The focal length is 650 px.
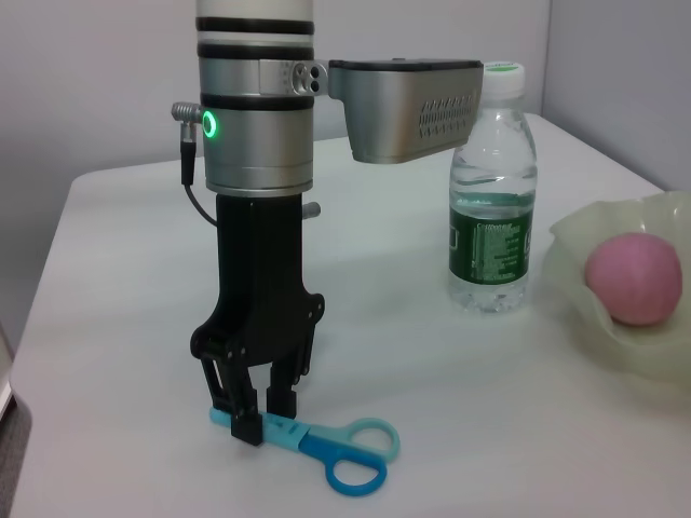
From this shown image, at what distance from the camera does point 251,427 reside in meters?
0.37

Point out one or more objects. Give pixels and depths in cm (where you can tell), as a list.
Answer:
- bottle (492, 210): 45.5 cm
- fruit plate (587, 324)
- pink peach (638, 282): 44.8 cm
- scissors (328, 446): 38.9 cm

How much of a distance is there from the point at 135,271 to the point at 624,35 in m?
0.56

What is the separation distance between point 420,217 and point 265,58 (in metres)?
0.37

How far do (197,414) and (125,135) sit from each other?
48.4 cm

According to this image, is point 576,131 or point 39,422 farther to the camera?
point 576,131

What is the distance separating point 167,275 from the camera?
0.58m

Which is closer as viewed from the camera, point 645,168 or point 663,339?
point 663,339

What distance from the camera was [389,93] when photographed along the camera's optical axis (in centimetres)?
30.5

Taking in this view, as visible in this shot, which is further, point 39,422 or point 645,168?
point 645,168

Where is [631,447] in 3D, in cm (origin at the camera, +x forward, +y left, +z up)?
(38.3, -16.2, -10.9)

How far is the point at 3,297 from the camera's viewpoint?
0.86 m

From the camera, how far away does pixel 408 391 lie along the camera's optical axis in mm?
434

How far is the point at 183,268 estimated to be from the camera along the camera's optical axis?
23.16 inches

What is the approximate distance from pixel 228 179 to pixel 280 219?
1.27 inches

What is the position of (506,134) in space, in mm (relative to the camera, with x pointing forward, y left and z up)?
(442, -104, 85)

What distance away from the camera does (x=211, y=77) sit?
0.31m

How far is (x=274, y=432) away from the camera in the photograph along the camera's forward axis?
0.40 m
